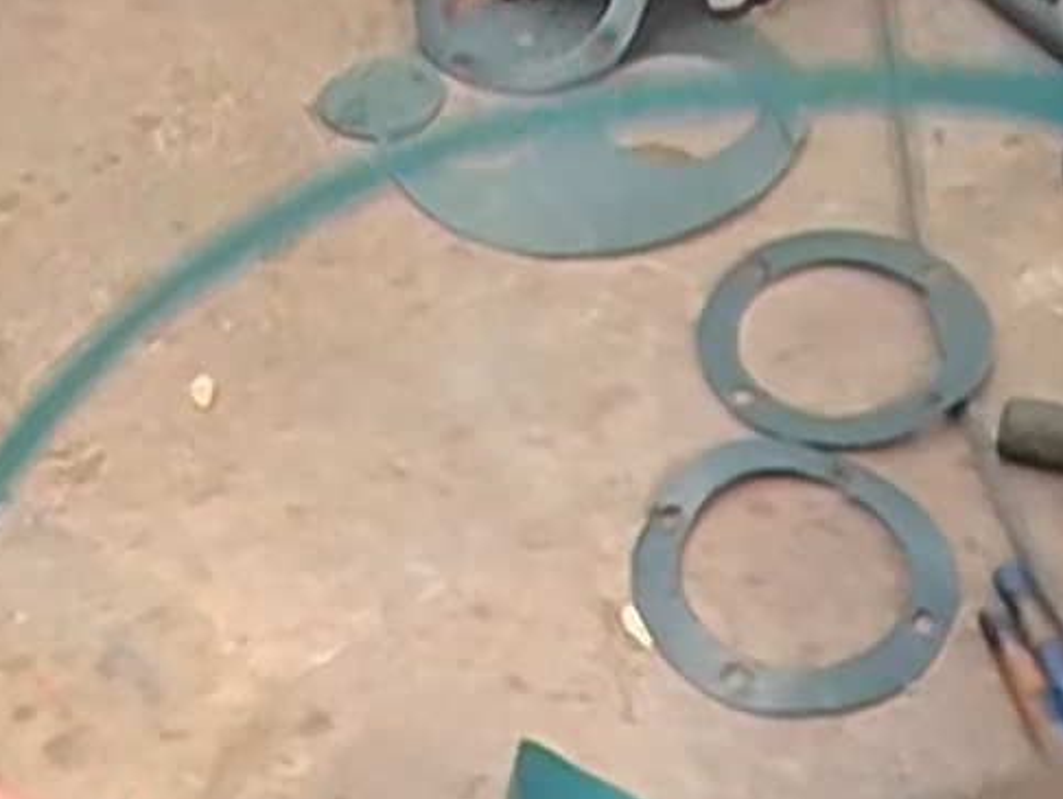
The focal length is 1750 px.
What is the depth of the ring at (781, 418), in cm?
92.5
